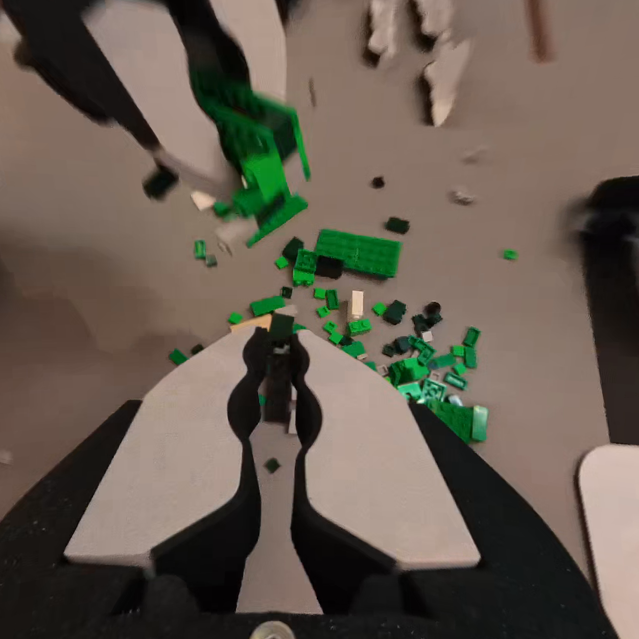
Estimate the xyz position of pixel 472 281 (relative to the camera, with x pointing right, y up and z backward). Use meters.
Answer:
(0.120, 0.028, -0.353)

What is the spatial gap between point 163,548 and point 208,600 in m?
0.215

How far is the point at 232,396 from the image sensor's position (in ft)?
0.305

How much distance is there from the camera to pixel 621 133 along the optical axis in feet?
1.637

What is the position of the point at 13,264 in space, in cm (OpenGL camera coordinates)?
(-23.1, 4.1, -29.1)

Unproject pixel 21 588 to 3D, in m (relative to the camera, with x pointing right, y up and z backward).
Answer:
(-0.042, -0.038, -0.050)

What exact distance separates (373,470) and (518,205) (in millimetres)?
378

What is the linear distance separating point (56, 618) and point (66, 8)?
0.149 meters

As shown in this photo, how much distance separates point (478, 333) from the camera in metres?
0.330

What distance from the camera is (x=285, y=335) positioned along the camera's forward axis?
5.59 inches

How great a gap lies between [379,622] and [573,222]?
16.64 inches

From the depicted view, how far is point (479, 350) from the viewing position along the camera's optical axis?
0.327 meters

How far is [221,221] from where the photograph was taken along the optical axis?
338mm

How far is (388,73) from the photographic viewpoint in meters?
0.484

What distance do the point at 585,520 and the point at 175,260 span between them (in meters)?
0.344

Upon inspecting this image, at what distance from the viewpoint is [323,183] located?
370 millimetres

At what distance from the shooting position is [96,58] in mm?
128

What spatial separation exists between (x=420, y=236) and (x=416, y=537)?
1.058ft
